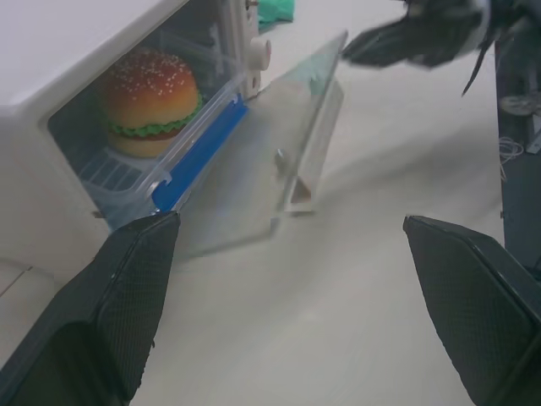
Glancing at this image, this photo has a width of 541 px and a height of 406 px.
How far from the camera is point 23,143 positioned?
0.481 feet

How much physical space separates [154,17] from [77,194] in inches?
4.48

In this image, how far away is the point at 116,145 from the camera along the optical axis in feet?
0.865

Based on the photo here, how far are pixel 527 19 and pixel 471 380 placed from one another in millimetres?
313

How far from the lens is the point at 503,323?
0.061 metres

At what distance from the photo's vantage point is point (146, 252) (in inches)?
2.98

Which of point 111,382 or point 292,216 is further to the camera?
point 292,216

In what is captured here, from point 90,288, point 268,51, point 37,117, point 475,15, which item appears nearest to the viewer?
point 90,288

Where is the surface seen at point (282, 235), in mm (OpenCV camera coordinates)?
(11, 29, 312)

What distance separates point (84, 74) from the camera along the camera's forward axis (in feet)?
0.535

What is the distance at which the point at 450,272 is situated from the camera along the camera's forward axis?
0.078m

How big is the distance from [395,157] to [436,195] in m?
0.063

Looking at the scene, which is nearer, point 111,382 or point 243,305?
point 111,382

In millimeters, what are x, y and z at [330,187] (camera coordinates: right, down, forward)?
(62, -17, 346)

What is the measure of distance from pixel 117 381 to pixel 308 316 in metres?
0.214

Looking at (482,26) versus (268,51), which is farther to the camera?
(268,51)

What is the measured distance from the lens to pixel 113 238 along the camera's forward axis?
0.247 feet

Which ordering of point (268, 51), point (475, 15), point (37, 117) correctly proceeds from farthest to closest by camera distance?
point (268, 51) → point (475, 15) → point (37, 117)

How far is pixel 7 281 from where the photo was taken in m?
0.307

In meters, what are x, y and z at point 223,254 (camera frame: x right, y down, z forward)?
(-0.042, 0.045, 0.302)

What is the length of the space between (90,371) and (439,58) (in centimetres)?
31.1

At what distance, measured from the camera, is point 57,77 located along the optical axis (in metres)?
0.158
